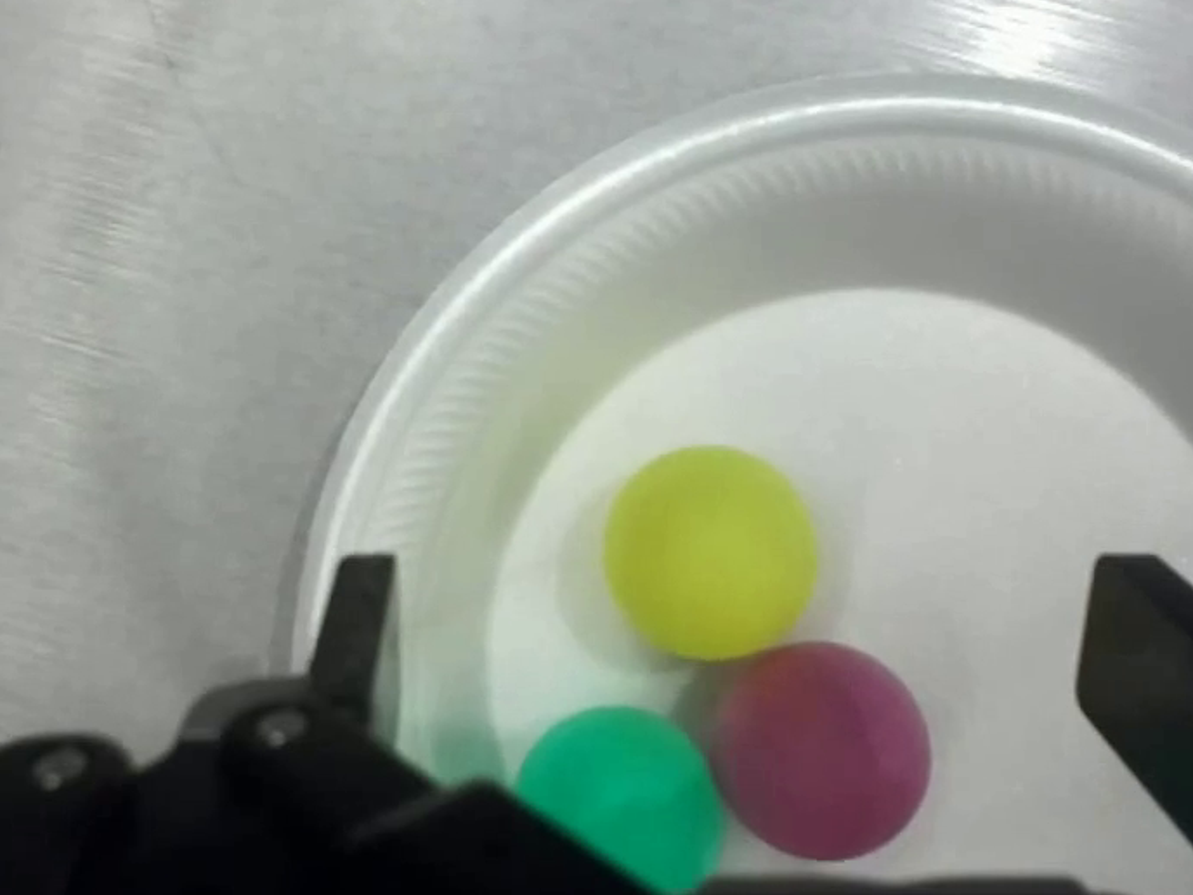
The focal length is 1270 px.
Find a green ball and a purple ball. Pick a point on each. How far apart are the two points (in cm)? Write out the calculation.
Green ball: pixel (611, 779), depth ≈ 22.5 cm
Purple ball: pixel (819, 753), depth ≈ 22.3 cm
Gap in the image plane ≈ 3.7 cm
Depth gap = 22.5 - 22.3 = 0.2 cm
Total distance = sqrt(gap in the image plane^2 + depth gap^2) = sqrt(3.7^2 + 0.2^2) = 3.7 cm
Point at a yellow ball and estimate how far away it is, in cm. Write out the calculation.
Position in the image: (711, 531)
Edges: (711, 446), (711, 659)
Size in pixels = 659 - 446 = 213 px
Physical size ≈ 3.9 cm
Distance from the camera = focal length * physical size / size in pixels = 1270 * 3.9 / 213 = 23.3 cm
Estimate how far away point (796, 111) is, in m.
0.230
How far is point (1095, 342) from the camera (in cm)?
24.5
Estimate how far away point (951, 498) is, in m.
0.251
